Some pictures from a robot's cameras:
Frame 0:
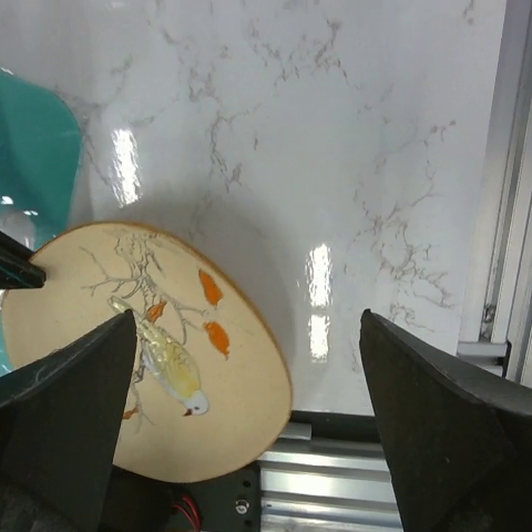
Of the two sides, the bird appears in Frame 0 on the left.
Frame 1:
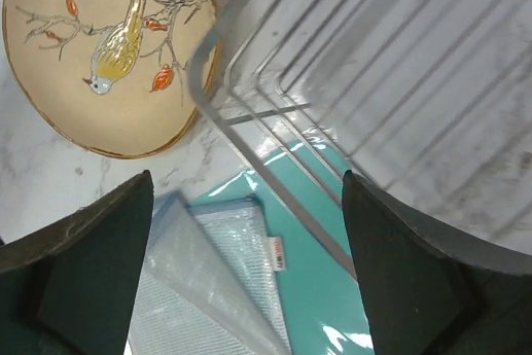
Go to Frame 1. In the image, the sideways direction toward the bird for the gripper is left.
